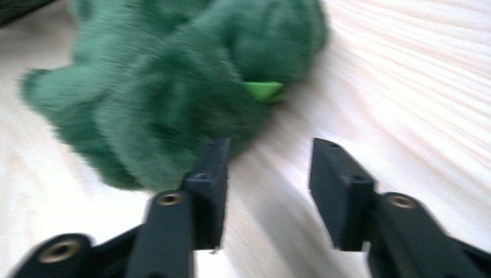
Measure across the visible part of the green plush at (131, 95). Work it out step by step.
Actual size: about 12.6 cm
Edge pixels: (22, 95), (280, 95)
Size in the image = 280 - 22 = 258 px
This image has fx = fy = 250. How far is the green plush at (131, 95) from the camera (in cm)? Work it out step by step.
Distance = focal length * actual size / size in the image = 250 * 12.6 / 258 = 12.2 cm
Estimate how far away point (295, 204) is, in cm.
12.5
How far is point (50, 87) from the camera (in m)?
0.112
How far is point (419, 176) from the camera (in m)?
0.122
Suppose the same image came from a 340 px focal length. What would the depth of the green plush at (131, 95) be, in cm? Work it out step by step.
Distance = focal length * actual size / size in the image = 340 * 12.6 / 258 = 16.6 cm
